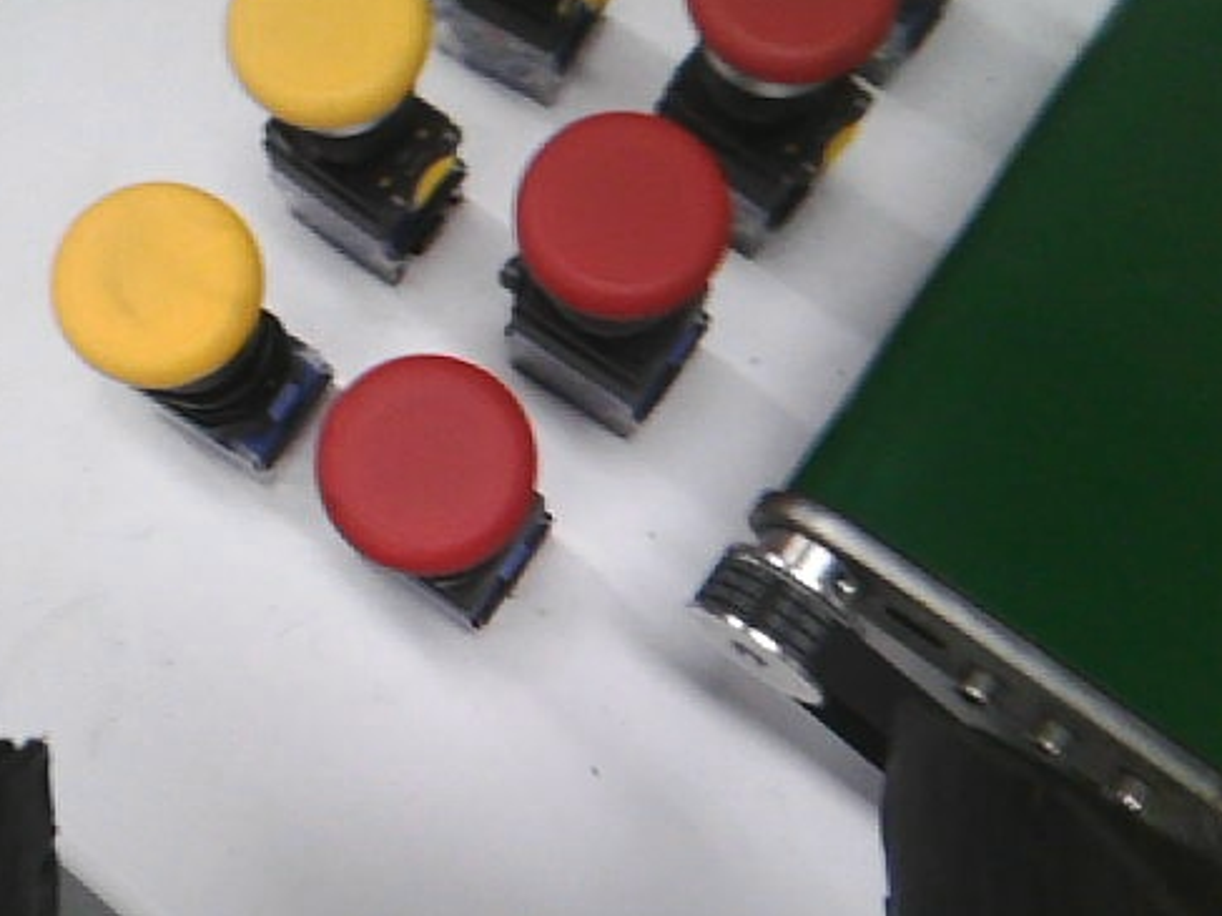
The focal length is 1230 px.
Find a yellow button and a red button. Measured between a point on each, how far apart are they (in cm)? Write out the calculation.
Yellow button: at (159, 264), depth ≈ 21.8 cm
Red button: at (427, 447), depth ≈ 20.8 cm
Offset across the image ≈ 5.8 cm
Depth offset = 21.8 − 20.8 = 1.0 cm
Straight-line distance = √(offset across the image² + depth offset²) = √(5.8² + 1.0²) = 5.9 cm
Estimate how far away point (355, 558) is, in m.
0.28
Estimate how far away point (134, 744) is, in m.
0.27
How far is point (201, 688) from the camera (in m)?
0.28
